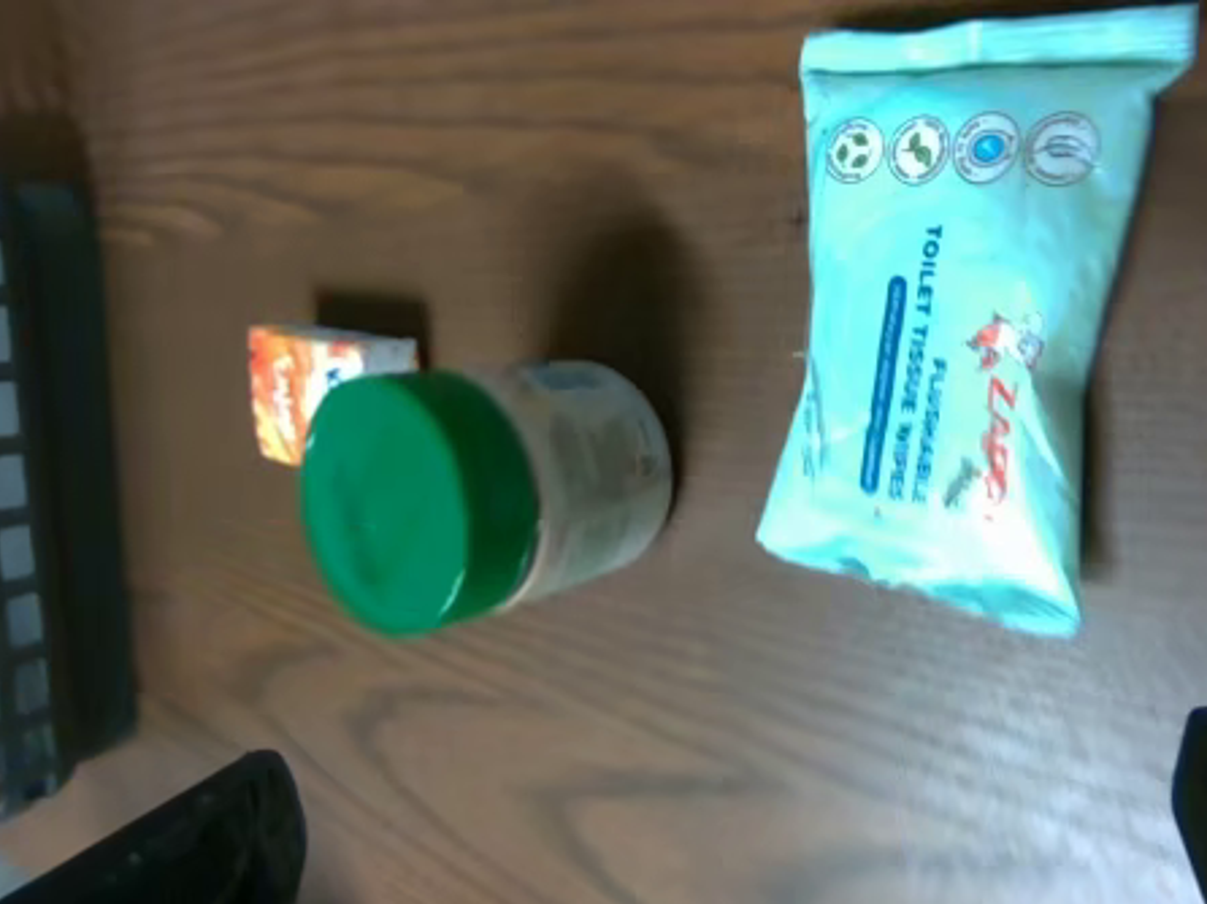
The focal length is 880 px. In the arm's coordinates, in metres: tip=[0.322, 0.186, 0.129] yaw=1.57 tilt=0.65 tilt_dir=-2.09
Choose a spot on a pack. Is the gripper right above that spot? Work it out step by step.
Pack: at (978, 328)
Spot straight below the gripper: (1011, 590)
Offset right in the picture ~ -0.008 m
Offset up in the picture ~ 0.055 m
Picture right, in the arm's axes = (cos(yaw), sin(yaw)) = (cos(1.57), sin(1.57)) = (0.001, 1.000)
Picture up, in the arm's axes = (-sin(yaw), cos(yaw)) = (-1.000, 0.001)
Move = offset right * picture right + offset up * picture up = -0.008 * (0.001, 1.000) + 0.055 * (-1.000, 0.001) = (-0.055, -0.008) m
Target = tip + move = (0.322, 0.186) + (-0.055, -0.008) = (0.267, 0.178) m
Distance to move = sqrt((-0.055)**2 + (-0.008)**2) = 0.056 m
Lined up (within 0.02 m)? 0.056 >= 0.02, so no
